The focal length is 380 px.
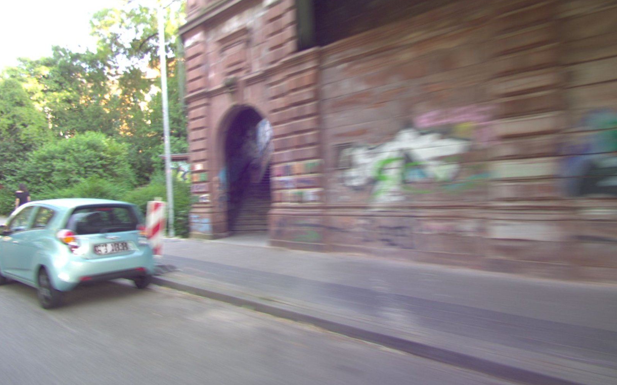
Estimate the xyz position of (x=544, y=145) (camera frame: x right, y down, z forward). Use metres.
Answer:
(3.37, -0.65, 5.73)

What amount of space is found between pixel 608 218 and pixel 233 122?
907 centimetres

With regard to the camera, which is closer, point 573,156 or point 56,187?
point 573,156

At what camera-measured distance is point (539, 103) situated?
5.74 meters

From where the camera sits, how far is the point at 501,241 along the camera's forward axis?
20.0 ft

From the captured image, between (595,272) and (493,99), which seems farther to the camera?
(493,99)

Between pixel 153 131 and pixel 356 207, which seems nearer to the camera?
pixel 356 207

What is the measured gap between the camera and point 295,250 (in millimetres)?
8672

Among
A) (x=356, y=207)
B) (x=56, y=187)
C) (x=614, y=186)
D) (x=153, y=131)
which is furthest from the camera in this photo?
(x=153, y=131)

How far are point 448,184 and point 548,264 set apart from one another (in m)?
1.85

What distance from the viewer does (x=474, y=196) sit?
6.53 meters

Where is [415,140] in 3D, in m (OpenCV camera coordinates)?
(1.93, -0.91, 7.10)

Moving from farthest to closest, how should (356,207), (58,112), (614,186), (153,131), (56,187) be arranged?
(58,112) → (153,131) → (56,187) → (356,207) → (614,186)

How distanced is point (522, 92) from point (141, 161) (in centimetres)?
2874

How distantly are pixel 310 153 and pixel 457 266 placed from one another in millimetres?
3652

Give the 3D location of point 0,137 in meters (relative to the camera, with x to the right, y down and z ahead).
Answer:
(-17.76, -3.07, 21.10)

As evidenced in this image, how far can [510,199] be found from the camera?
6012 millimetres

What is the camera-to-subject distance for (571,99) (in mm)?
5658

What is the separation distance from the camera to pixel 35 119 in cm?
2200

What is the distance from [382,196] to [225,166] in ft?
18.6

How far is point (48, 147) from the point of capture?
19248 mm

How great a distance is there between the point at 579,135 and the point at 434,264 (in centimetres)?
279

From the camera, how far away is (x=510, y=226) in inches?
236
